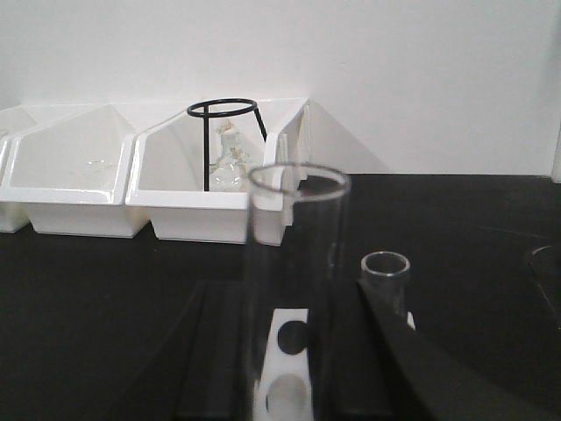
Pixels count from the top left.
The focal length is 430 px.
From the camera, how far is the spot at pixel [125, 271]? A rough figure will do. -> 17 in
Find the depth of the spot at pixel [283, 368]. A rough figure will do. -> 4 in
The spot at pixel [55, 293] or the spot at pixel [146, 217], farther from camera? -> The spot at pixel [146, 217]
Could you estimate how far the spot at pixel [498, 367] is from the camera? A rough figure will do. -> 12 in
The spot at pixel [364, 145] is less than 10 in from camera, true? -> No
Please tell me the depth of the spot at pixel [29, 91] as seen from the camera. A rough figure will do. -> 27 in
